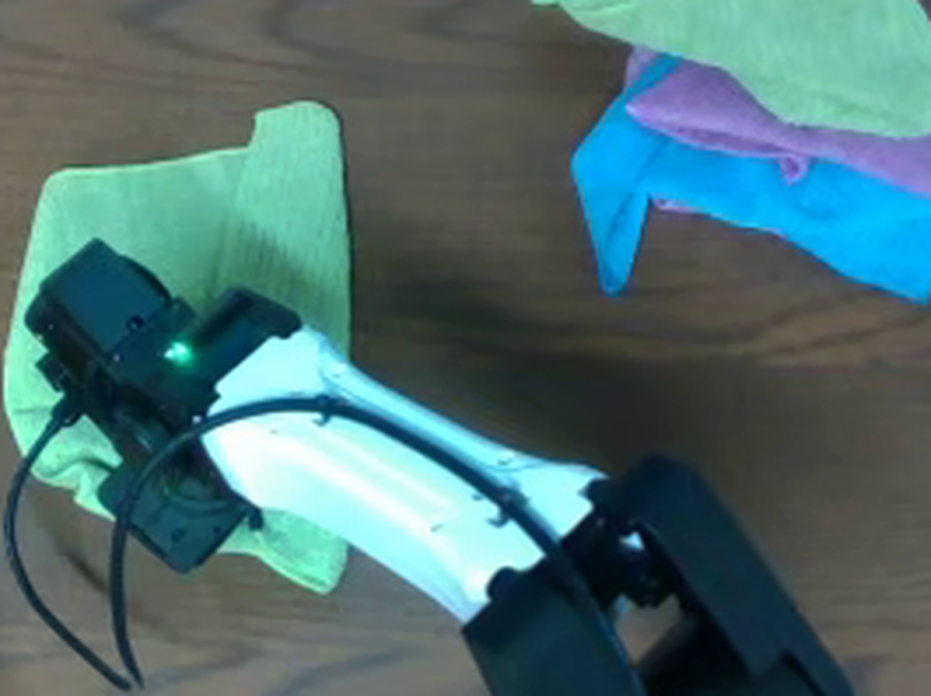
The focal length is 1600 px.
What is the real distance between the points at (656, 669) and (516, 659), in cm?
7.8
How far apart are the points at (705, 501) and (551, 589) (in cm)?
5.7
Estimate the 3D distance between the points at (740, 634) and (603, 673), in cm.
5.1
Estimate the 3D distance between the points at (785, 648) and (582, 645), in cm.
7.6
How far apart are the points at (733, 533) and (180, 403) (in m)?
0.227
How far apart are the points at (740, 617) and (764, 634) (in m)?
0.011
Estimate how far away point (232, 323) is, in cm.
66.0
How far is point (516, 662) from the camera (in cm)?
48.3
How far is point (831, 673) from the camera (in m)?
0.521
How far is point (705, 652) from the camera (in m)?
0.530
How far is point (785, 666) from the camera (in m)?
0.520
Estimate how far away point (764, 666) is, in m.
0.512
